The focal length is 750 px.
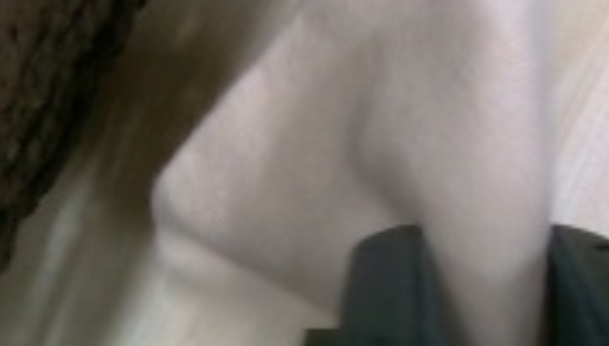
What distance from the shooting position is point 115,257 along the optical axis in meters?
0.184

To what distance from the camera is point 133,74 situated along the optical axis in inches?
7.47

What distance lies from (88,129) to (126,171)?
0.042 ft

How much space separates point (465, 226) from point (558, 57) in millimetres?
132

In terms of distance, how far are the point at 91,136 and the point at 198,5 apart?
4.2 centimetres

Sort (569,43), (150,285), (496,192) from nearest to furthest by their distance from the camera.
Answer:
1. (496,192)
2. (150,285)
3. (569,43)

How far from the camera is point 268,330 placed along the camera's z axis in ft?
0.618

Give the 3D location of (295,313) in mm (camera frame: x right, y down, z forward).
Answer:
(-2, 36, 190)

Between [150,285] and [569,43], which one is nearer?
[150,285]

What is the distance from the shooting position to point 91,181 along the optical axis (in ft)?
0.608

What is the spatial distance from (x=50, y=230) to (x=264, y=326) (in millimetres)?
55

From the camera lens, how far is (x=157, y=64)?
0.191m

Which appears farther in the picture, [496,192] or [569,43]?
[569,43]

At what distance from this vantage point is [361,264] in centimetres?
9.8

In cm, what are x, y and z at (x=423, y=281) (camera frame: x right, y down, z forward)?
(1.5, 1.4, 9.5)

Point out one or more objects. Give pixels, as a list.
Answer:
- cloth (420, 122)

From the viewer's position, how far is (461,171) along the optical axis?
0.097 meters

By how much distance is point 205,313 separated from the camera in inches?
7.32
